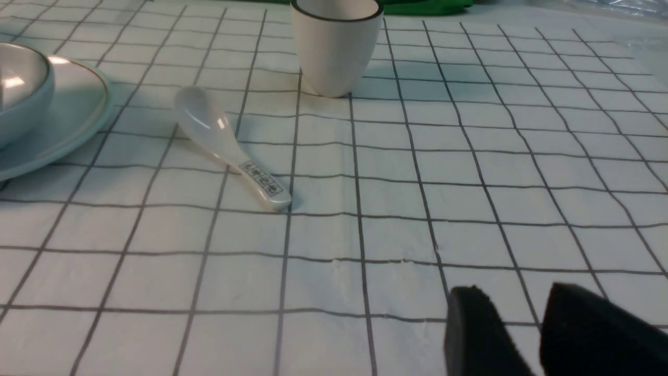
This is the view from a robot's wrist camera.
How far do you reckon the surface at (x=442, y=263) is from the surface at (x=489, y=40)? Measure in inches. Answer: 14.1
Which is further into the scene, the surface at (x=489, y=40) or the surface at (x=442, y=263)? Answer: surface at (x=489, y=40)
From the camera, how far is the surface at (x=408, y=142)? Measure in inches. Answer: 15.4
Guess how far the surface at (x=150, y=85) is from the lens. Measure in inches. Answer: 16.9
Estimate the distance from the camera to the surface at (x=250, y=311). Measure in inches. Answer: 10.3
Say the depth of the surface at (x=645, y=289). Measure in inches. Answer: 11.5
